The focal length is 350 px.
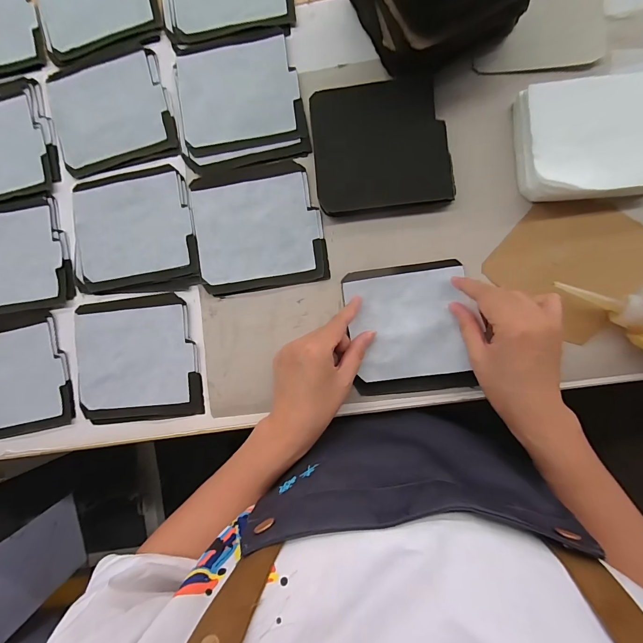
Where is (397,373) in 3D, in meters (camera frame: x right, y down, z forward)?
(0.076, 0.052, 0.350)

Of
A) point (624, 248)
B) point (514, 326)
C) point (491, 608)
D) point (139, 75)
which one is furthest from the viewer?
point (139, 75)

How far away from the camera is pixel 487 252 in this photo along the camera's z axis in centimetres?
36.2

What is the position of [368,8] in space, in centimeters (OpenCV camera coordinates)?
(4.7, -31.9, 35.4)

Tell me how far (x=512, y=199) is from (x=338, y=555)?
0.36m

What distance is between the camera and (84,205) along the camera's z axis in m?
0.40

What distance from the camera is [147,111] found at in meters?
0.40

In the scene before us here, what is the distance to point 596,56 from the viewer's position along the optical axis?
1.154ft

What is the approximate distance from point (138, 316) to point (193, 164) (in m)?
0.18

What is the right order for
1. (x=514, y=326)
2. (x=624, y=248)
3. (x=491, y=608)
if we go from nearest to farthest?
(x=491, y=608) < (x=514, y=326) < (x=624, y=248)

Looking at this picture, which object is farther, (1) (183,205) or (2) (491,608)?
(1) (183,205)

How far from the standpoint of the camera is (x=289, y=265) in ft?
1.23

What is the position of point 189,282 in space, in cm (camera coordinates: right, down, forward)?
(-14.7, -4.3, 38.8)

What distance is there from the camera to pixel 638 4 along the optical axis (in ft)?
1.15

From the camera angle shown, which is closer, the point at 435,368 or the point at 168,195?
the point at 435,368

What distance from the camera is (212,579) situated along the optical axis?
22.5 cm

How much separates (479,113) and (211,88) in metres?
0.29

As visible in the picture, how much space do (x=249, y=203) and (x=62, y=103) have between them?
256mm

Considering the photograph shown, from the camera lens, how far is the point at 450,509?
0.733 feet

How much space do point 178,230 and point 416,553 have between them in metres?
0.37

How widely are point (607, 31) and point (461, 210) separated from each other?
0.23 metres

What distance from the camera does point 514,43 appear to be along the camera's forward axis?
0.36m

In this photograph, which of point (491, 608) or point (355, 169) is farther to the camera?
point (355, 169)
